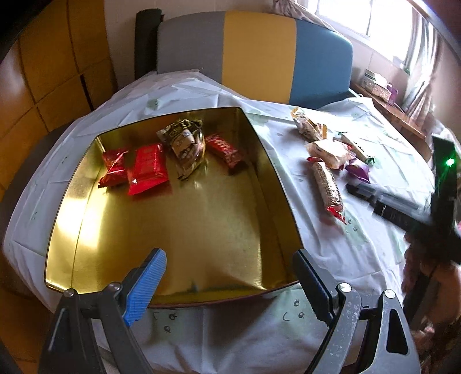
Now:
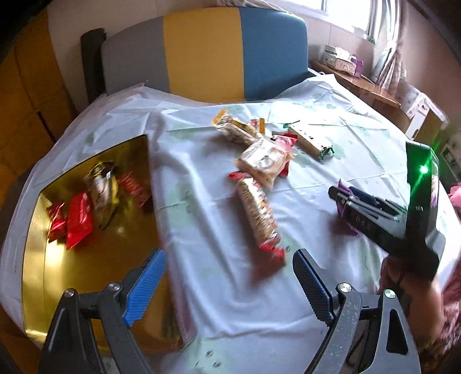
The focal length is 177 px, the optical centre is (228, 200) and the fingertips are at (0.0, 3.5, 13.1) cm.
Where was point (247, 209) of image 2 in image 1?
[320, 184]
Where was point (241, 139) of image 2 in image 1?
[310, 134]
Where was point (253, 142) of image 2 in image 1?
[319, 139]
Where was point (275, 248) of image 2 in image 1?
[342, 217]
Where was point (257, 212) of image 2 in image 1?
[329, 186]
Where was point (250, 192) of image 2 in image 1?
[324, 171]
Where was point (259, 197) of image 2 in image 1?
[330, 176]
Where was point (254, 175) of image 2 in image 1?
[325, 161]
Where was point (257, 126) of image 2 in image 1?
[321, 129]
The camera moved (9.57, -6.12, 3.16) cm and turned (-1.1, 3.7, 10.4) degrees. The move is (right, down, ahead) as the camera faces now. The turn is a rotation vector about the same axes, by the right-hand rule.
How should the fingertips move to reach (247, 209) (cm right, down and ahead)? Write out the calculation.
Match in image 1: (320, 184)
Lens distortion: too large to triangulate
Estimated depth: about 20.2 cm
Right of the camera = (x - centre x) * depth / focal length = (247 - 228) * 20.2 / 177 = 2.2 cm
Down from the camera = (y - centre y) * depth / focal length = (209 - 200) * 20.2 / 177 = 1.0 cm
From the fingertips = (right, down, depth) - fingertips = (2.2, 1.0, 20.2) - (0.0, 3.5, 13.1) = (2.2, -2.5, 7.1) cm
Would closing now pinch that exact spot? no
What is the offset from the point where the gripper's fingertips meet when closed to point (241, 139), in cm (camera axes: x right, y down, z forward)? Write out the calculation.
Match in image 1: (310, 134)
Lens distortion: too large to triangulate
Estimated depth: about 29.1 cm
Right of the camera: about 2.2 cm
Down from the camera: about -10.6 cm
From the fingertips = (right, down, depth) - fingertips = (2.2, -10.6, 29.1) - (0.0, 3.5, 13.1) = (2.2, -14.1, 16.0) cm
Would closing now pinch that exact spot? no
